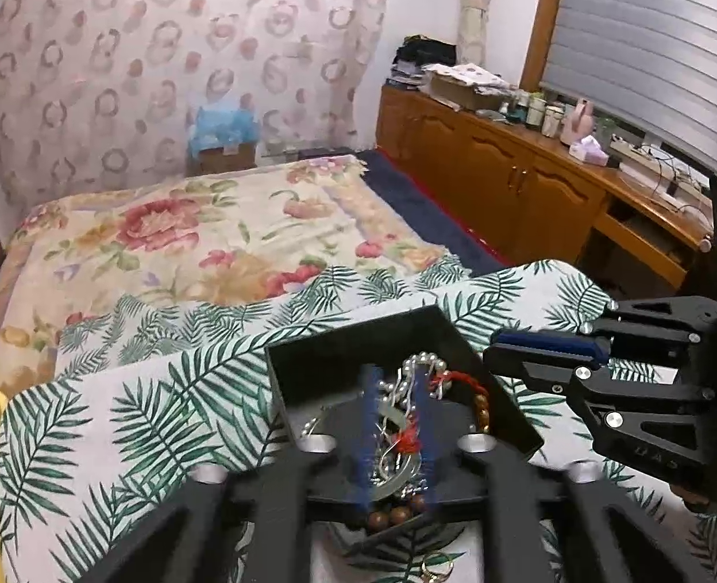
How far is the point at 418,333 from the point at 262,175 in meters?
1.110

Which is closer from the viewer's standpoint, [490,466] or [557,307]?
[490,466]

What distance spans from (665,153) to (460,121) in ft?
3.317

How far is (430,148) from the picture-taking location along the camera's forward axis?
1.756 meters

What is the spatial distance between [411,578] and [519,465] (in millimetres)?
154

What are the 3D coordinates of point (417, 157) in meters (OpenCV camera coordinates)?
(0.323, -0.751, 1.868)

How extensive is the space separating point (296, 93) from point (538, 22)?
140.4 cm

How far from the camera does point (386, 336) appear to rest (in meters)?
0.245

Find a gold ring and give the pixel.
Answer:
[432,576]

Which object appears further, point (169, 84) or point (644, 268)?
point (169, 84)

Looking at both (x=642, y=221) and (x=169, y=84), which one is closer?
(x=642, y=221)

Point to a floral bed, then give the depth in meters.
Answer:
(196,240), 0.873 meters

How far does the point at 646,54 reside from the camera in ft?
2.989

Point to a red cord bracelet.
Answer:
(463, 379)

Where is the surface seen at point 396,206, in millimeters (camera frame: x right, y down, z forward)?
(120, -277, 1122)

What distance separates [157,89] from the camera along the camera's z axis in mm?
1379

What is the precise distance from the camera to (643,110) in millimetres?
1052

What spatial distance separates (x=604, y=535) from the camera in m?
0.043

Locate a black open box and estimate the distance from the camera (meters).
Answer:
(351, 349), 0.238 meters

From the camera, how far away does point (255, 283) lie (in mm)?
758

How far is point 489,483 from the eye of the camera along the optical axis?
6.5 cm
